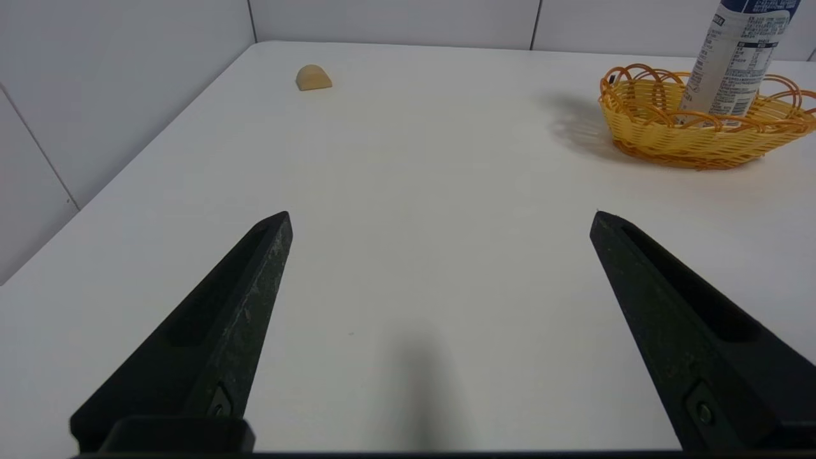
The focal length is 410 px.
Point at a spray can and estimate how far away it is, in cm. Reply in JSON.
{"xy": [733, 60], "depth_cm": 31.4}
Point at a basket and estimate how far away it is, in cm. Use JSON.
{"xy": [675, 137], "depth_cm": 32.8}
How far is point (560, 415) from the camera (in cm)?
18.6
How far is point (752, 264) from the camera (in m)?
0.264
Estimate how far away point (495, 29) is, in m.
0.581
